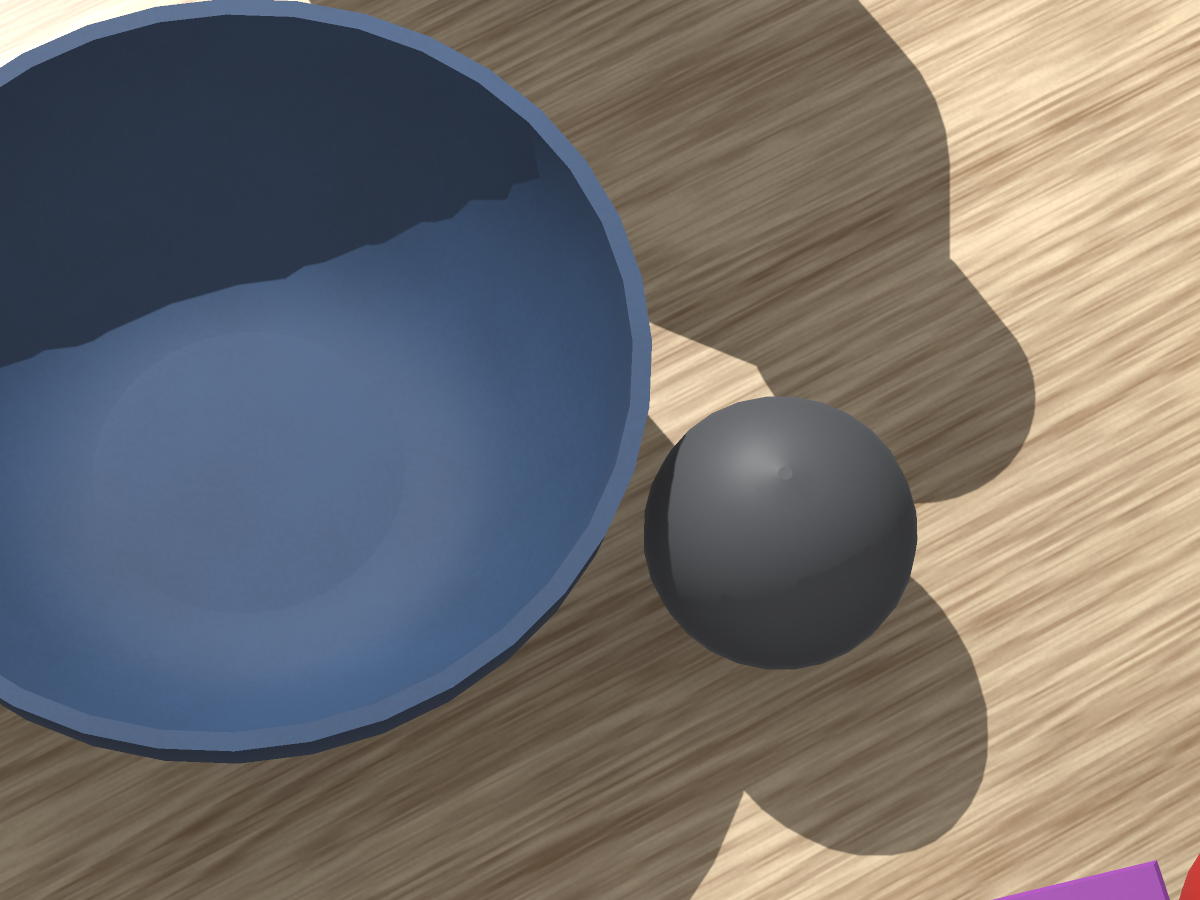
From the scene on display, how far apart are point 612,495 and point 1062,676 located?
0.09 m

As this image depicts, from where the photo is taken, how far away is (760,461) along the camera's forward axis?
655 millimetres

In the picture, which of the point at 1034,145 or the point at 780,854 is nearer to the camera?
the point at 780,854

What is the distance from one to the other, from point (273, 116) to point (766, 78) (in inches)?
3.45

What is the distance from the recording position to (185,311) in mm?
709

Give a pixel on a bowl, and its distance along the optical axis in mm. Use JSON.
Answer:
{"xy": [293, 378], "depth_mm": 704}

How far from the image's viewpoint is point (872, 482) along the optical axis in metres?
0.66

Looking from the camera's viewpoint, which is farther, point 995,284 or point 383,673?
point 995,284

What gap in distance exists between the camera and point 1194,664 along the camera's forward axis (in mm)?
686

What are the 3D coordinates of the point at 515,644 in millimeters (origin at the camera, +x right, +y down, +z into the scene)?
(-13, 29, 642)

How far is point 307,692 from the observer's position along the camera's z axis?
0.67m

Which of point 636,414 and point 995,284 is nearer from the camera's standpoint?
point 636,414

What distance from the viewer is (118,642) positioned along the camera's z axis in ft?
2.23

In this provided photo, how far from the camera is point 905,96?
73.2 cm

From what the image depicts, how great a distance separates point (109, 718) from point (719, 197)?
14.2cm

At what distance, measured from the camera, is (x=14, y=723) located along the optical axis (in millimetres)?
681

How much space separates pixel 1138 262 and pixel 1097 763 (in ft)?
0.30

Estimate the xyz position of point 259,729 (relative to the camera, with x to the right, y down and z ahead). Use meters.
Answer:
(-0.050, 0.041, 0.634)
